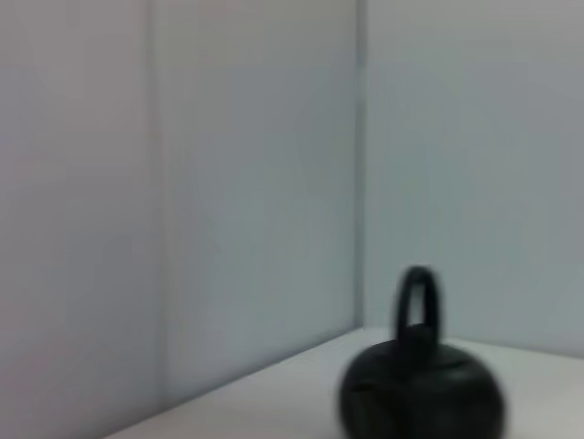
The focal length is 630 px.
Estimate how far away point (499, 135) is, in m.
0.801
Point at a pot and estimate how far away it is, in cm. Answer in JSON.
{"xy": [423, 406], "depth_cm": 44.3}
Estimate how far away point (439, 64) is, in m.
0.826
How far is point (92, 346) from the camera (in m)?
0.527
